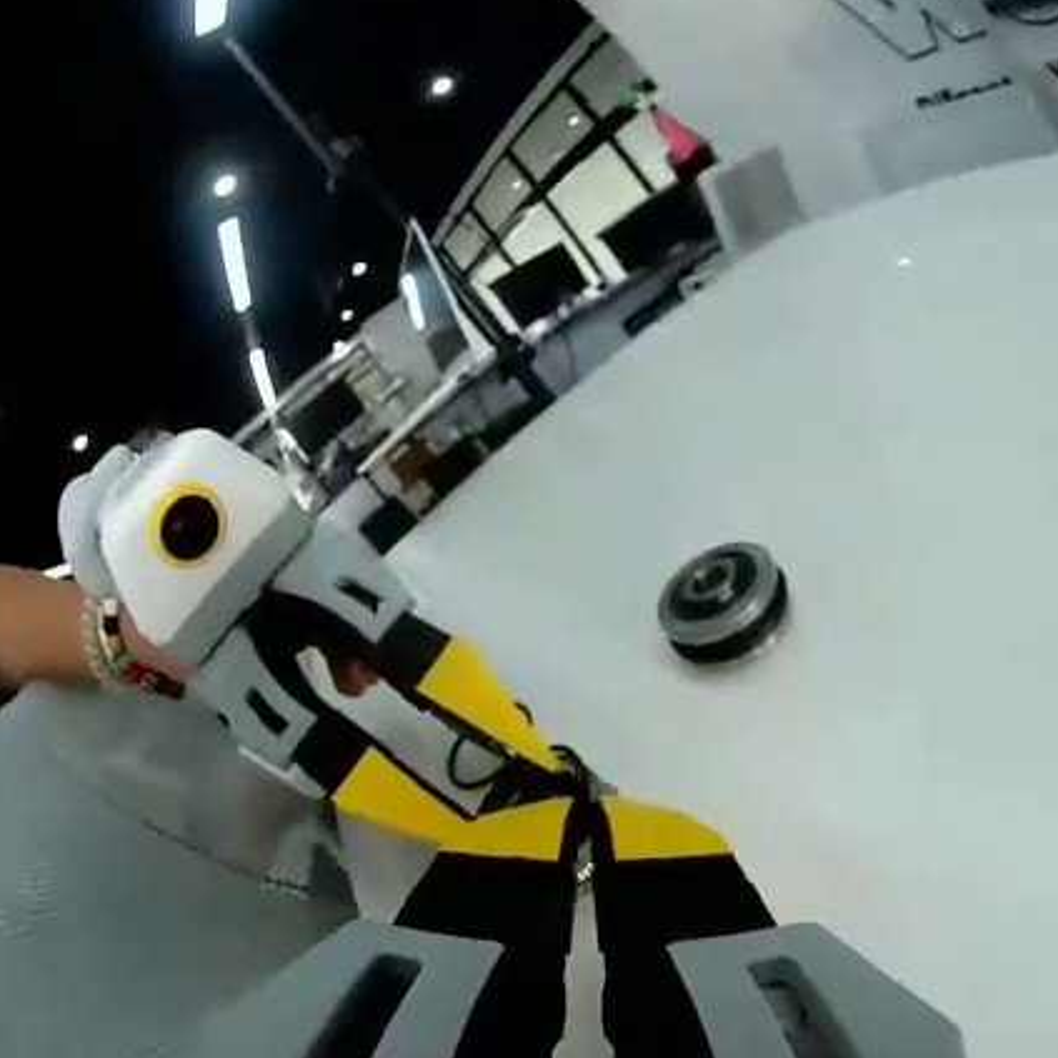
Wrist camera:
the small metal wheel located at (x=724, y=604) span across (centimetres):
4.0
